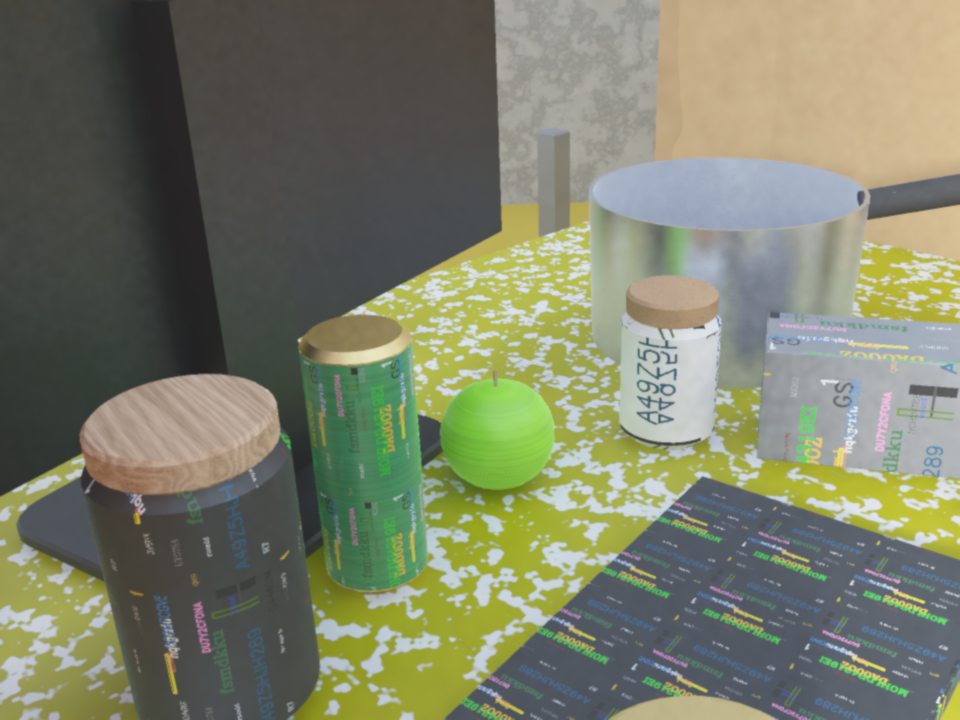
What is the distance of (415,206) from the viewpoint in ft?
2.264

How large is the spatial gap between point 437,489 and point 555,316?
0.275 metres

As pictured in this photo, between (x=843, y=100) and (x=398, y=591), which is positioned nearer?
(x=398, y=591)

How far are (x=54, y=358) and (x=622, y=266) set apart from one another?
0.385 meters

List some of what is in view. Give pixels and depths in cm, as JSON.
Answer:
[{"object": "can", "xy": [366, 450], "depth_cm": 46.5}, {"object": "jar", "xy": [669, 361], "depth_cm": 59.1}]

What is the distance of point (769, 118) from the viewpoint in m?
1.007

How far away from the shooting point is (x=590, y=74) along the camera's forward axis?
124.35 inches

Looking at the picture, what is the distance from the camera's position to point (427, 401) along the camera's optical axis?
2.284 ft

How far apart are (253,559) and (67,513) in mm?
234

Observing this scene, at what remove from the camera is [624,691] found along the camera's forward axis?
0.418 metres

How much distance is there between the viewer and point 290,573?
1.326 ft

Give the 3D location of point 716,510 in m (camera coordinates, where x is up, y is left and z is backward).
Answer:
(-0.081, -0.127, -0.537)

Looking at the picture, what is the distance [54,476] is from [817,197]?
590 mm

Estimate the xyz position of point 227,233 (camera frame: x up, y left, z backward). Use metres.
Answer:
(0.065, 0.129, -0.511)

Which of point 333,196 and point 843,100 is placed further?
point 843,100

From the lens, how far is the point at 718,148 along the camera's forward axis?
1063 millimetres

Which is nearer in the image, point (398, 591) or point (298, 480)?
point (398, 591)

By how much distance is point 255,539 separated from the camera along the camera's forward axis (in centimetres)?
38.1
